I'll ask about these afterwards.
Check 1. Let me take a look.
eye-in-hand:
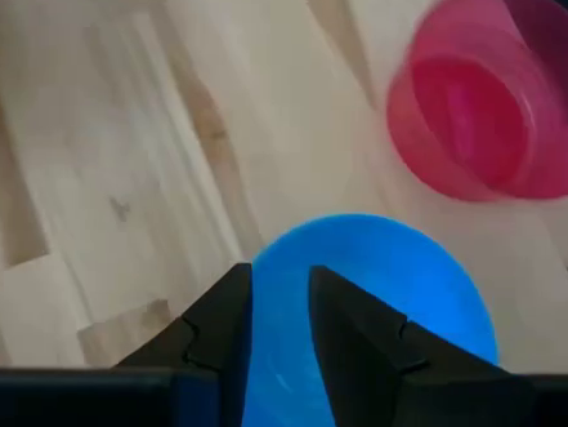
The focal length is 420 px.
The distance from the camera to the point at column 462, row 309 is 7 inches.
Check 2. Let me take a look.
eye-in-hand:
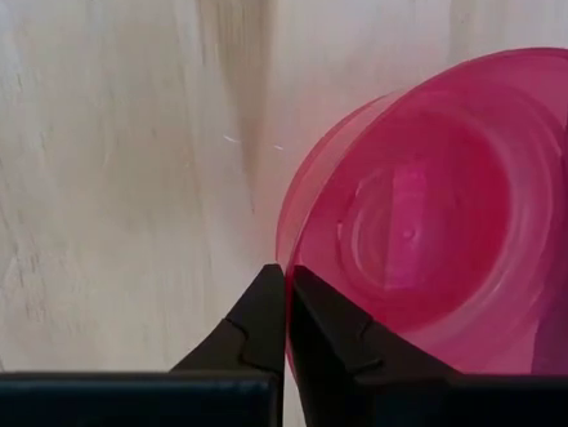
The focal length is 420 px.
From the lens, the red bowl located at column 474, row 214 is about 6 inches away.
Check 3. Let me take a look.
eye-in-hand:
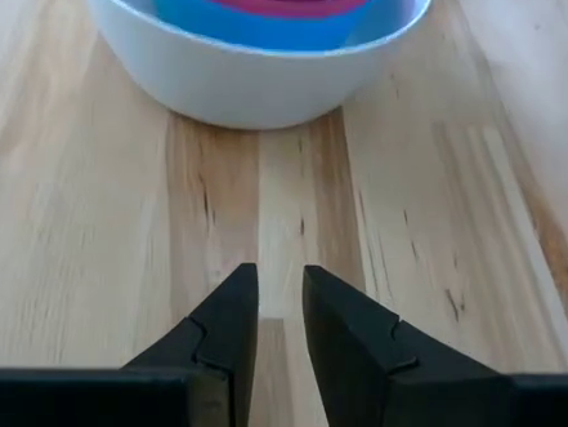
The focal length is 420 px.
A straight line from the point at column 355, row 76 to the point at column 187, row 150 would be 3 inches long.
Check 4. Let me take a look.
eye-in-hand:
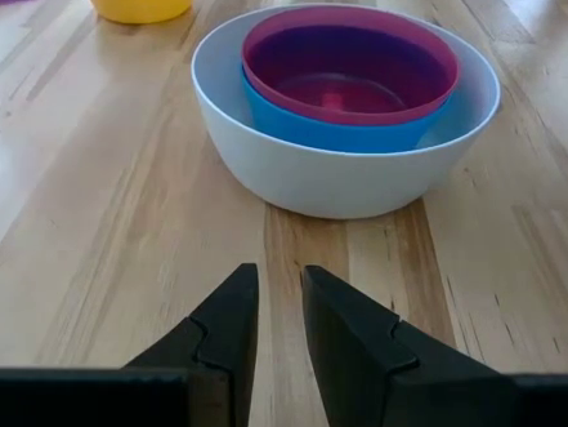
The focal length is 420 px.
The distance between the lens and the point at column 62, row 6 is 16 inches.
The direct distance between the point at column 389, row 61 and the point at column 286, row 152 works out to 5 inches.
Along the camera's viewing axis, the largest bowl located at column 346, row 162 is 7 inches out.
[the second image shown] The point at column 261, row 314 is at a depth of 3 inches.
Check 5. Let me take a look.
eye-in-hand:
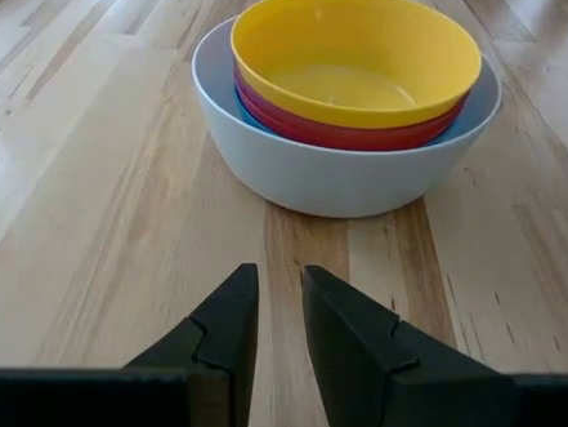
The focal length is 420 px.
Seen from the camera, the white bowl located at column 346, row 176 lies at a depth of 7 inches.
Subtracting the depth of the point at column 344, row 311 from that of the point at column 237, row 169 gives 6 inches.
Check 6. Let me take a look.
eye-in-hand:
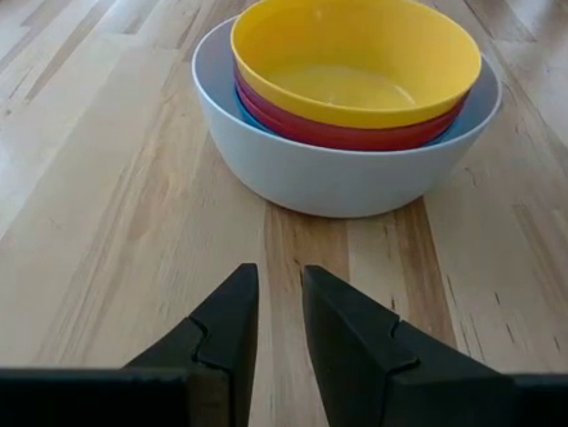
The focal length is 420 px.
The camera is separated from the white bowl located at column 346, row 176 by 7 inches.
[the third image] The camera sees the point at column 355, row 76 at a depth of 7 inches.
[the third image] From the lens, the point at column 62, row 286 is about 6 inches away.
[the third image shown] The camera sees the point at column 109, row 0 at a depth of 6 inches.
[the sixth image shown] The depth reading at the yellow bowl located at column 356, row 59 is 10 inches.
